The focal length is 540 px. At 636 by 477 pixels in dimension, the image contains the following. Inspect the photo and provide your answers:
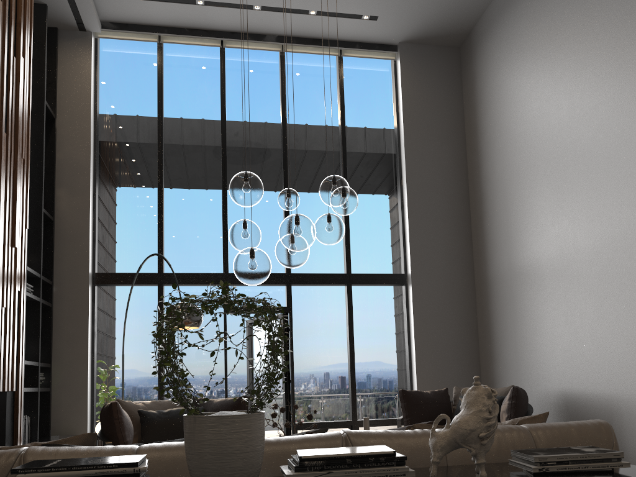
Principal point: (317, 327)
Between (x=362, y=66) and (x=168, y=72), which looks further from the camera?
(x=362, y=66)

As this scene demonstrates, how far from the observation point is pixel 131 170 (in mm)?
7400

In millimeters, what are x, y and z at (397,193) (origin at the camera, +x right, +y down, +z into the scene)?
(1172, -1976, 8045)

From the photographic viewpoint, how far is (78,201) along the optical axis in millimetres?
6974

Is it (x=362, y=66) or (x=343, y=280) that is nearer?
(x=343, y=280)

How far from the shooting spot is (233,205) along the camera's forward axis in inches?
299

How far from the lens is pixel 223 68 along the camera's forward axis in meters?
7.68

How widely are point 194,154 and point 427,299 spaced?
3833 mm

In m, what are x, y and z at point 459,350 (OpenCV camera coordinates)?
(2.00, 0.33, 7.65)

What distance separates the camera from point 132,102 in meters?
7.51

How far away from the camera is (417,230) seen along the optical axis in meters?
7.74

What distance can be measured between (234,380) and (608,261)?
67.2ft

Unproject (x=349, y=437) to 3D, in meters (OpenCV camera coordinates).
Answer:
(0.10, 0.36, 1.76)

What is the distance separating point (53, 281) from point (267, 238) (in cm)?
281

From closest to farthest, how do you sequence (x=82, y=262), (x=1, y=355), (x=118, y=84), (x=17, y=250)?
(x=1, y=355), (x=17, y=250), (x=82, y=262), (x=118, y=84)

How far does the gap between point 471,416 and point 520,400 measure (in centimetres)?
424

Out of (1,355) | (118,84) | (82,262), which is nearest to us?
(1,355)

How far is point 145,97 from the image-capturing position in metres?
7.55

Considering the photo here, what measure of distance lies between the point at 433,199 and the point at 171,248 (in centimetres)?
377

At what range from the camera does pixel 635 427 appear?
15.8ft

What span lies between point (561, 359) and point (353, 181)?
386 cm

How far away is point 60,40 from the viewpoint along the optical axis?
7.16 meters
